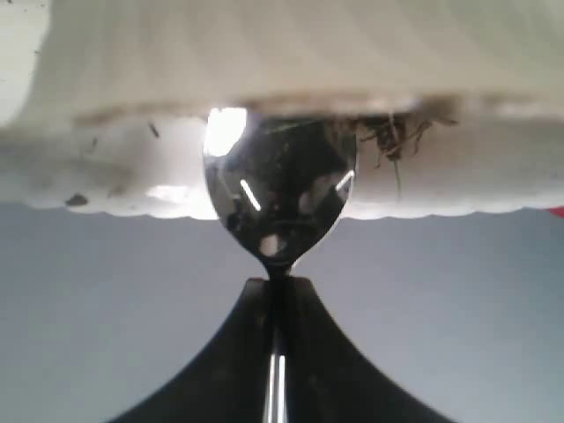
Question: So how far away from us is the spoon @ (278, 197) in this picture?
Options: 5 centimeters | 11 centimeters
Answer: 11 centimeters

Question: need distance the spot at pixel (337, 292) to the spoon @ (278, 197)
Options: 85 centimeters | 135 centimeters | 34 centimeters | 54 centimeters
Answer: 54 centimeters

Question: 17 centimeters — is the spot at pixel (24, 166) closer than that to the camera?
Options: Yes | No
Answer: Yes

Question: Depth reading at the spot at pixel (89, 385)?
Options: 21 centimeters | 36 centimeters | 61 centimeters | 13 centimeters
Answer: 61 centimeters

